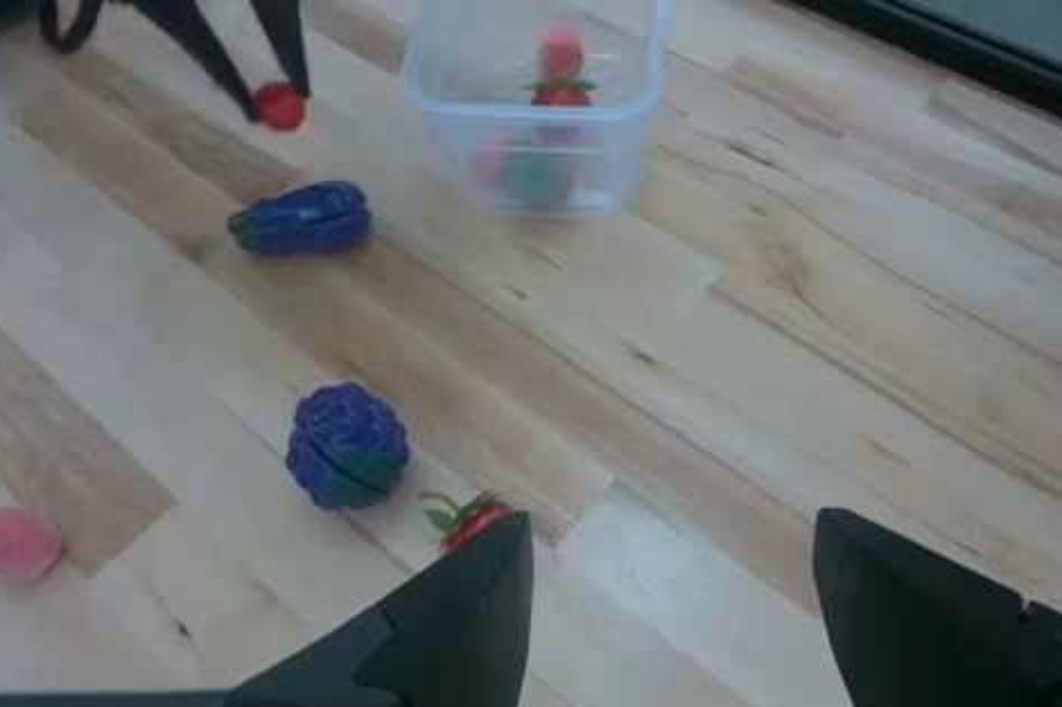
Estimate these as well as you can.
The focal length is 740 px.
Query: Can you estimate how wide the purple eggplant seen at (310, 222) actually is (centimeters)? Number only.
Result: 3.2
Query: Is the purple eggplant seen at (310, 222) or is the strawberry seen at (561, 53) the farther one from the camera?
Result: strawberry
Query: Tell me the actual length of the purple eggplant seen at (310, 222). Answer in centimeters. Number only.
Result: 7.0
